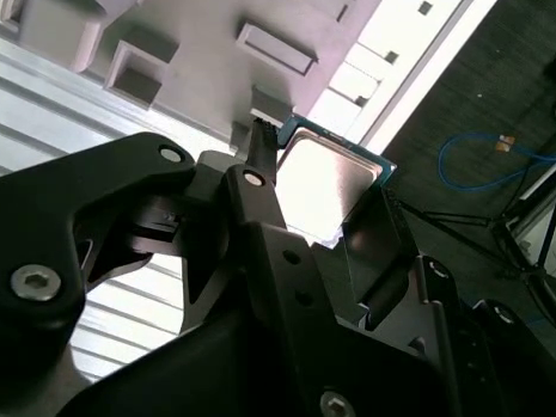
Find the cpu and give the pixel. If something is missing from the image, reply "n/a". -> (322, 175)
